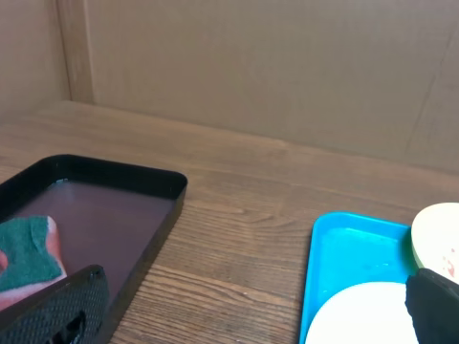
Relative to the gripper's fingertips, which is farther away, the dark tray at (112, 202) or the white plate at (363, 315)?
Answer: the dark tray
Within the camera frame, is the sponge at (25, 243) situated up or down from the white plate at (363, 315)?
Answer: up
The white plate at (363, 315) is where the sponge at (25, 243) has to end up. Which way does it move, left or right?
Answer: right
